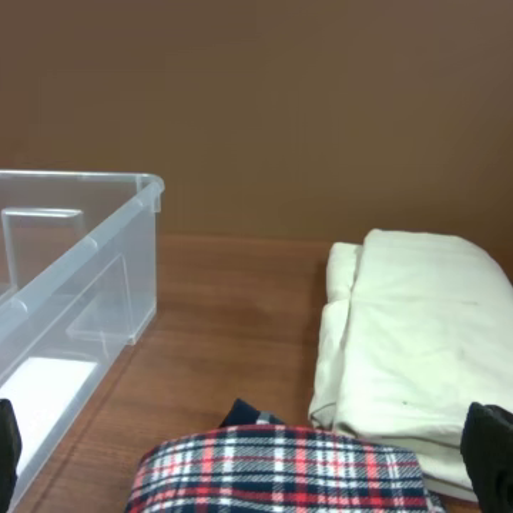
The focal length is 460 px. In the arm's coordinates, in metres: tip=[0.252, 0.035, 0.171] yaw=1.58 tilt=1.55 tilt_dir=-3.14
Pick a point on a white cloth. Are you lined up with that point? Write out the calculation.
White cloth: pixel (432, 348)
Spot straight below the gripper: below the picture
Error right in the picture ≈ 0.134 m
Error up in the picture ≈ 0.215 m
Picture right, in the arm's axes = (cos(yaw), sin(yaw)) = (cos(1.58), sin(1.58)) = (-0.009, 1.000)
Picture up, in the arm's axes = (-sin(yaw), cos(yaw)) = (-1.000, -0.009)
Move = error right · picture right + error up · picture up = 0.134 · (-0.009, 1.000) + 0.215 · (-1.000, -0.009) = (-0.216, 0.132) m
Goal = tip + move = (0.252, 0.035) + (-0.216, 0.132) = (0.036, 0.167) m
Length of the move = √((-0.216)² + 0.132²) = 0.253 m
Lined up (within 0.02 m)? 0.253 ≥ 0.02, so no
